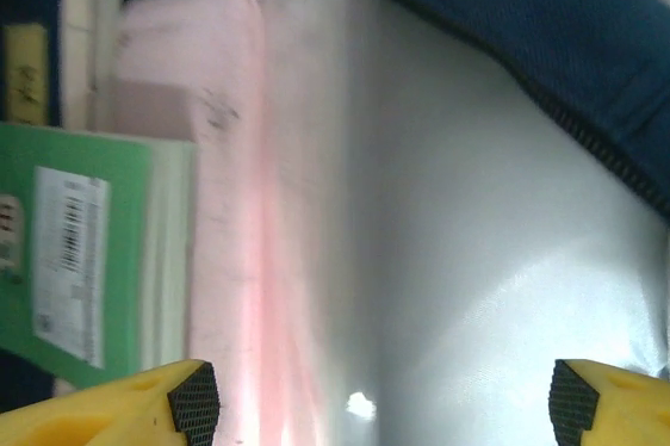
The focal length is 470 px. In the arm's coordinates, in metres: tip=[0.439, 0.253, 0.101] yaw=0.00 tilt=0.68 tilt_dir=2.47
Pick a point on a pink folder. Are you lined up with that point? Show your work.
Pink folder: at (221, 154)
Where the gripper would land if lowered straight down: (517, 293)
Offset right in the image ≈ -0.091 m
Offset up in the image ≈ 0.051 m
Image right, in the arm's axes = (cos(yaw), sin(yaw)) = (cos(0.00), sin(0.00)) = (1.000, 0.000)
Image up, in the arm's axes = (-sin(yaw), cos(yaw)) = (0.000, 1.000)
Move = offset right · image right + offset up · image up = -0.091 · (1.000, 0.000) + 0.051 · (0.000, 1.000) = (-0.091, 0.051) m
New position = tip + move = (0.439, 0.253) + (-0.091, 0.051) = (0.348, 0.304) m
Distance to move = √((-0.091)² + 0.051²) = 0.104 m
Lined up (within 0.02 m)? 0.104 ≥ 0.02, so no
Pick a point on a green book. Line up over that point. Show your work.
Green book: at (84, 249)
Where the gripper would land if lowered straight down: (517, 293)
Offset right in the image ≈ -0.130 m
Offset up in the image ≈ 0.017 m
Image right, in the arm's axes = (cos(yaw), sin(yaw)) = (cos(0.00), sin(0.00)) = (1.000, 0.000)
Image up, in the arm's axes = (-sin(yaw), cos(yaw)) = (0.000, 1.000)
Move = offset right · image right + offset up · image up = -0.130 · (1.000, 0.000) + 0.017 · (0.000, 1.000) = (-0.130, 0.017) m
New position = tip + move = (0.439, 0.253) + (-0.130, 0.017) = (0.309, 0.270) m
Distance to move = √((-0.130)² + 0.017²) = 0.131 m
Already lined up (within 0.02 m)? 0.131 ≥ 0.02, so no
